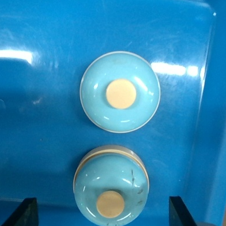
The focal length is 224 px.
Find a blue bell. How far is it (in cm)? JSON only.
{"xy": [111, 194], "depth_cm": 15.7}
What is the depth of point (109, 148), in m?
0.186
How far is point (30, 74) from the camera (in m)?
0.185
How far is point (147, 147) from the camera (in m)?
0.195
